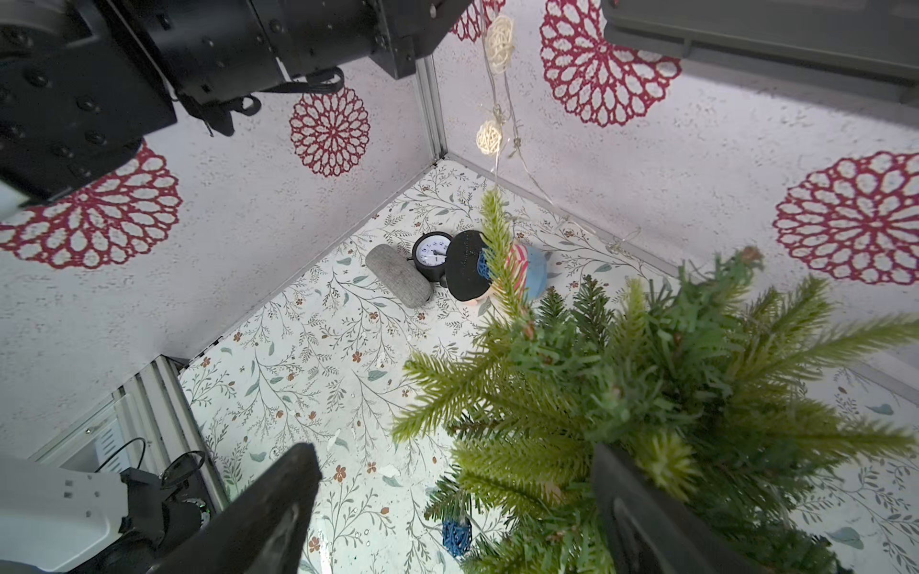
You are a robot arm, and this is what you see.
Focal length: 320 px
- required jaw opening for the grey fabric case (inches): 2.6
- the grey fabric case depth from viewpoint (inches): 23.5
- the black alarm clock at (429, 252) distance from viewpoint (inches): 24.3
